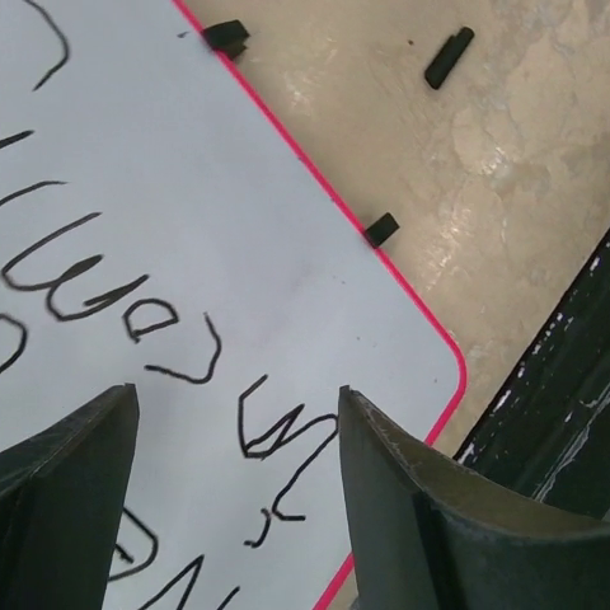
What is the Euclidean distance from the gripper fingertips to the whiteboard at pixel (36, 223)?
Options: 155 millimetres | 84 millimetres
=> 155 millimetres
